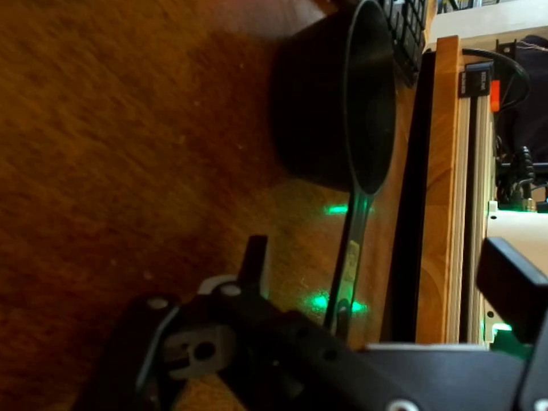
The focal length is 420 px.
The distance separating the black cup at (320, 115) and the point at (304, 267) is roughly 0.088 m.
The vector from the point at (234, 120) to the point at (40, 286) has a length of 0.092 m.
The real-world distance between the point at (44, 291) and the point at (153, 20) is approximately 0.083 m.
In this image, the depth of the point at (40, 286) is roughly 0.100 m.
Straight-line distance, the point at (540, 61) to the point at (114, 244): 1.524 m.
